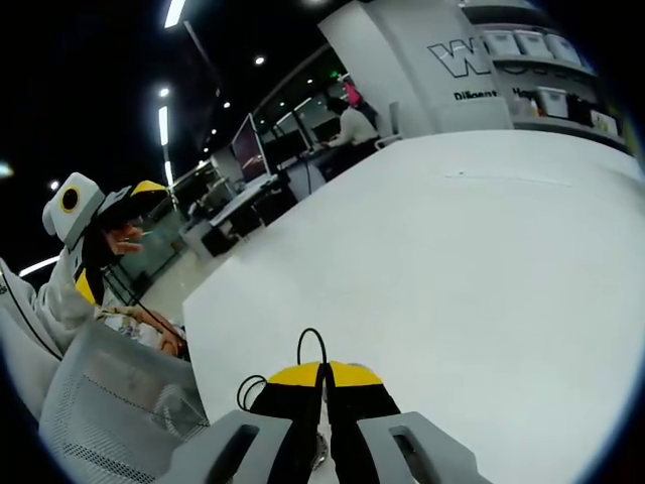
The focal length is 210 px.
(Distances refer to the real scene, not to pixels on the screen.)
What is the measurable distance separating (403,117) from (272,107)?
3.118m

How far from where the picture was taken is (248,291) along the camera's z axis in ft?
1.160

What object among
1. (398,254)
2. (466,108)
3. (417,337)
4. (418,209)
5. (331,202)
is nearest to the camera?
(417,337)

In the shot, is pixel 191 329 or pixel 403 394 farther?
pixel 191 329

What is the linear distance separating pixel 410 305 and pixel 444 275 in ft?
0.165

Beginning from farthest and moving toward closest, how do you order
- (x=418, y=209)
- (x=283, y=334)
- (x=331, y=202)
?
(x=331, y=202) > (x=418, y=209) > (x=283, y=334)

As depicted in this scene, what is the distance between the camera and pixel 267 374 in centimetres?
19.4

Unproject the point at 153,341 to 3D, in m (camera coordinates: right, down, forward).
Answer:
(-0.664, 0.328, 0.578)

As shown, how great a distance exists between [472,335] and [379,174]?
52.8 cm

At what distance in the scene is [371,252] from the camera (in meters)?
0.289

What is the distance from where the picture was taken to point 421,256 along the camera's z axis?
237 millimetres

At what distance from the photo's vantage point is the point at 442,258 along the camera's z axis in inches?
8.54

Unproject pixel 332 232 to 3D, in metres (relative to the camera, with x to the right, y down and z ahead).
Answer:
(0.012, -0.045, 0.393)

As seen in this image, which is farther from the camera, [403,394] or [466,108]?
[466,108]

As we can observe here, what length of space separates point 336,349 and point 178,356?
0.703 m

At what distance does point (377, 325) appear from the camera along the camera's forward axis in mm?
191

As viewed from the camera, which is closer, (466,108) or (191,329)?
(191,329)

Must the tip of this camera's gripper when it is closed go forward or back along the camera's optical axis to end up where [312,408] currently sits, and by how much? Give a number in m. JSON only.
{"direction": "back", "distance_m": 0.064}

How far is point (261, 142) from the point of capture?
590mm

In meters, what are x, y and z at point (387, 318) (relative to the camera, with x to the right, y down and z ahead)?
(0.059, 0.059, 0.192)

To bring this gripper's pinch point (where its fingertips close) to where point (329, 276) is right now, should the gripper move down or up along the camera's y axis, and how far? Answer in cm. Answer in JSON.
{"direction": "up", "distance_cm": 3.5}

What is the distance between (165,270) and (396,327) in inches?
220.13

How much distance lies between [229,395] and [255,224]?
366.1 cm

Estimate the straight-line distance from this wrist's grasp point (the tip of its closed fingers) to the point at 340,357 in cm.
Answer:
6.3

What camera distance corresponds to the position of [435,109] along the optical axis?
31.88 inches

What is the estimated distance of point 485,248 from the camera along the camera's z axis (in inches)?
7.62

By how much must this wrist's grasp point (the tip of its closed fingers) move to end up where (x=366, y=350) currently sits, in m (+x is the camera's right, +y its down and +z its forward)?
(0.032, 0.021, 0.048)
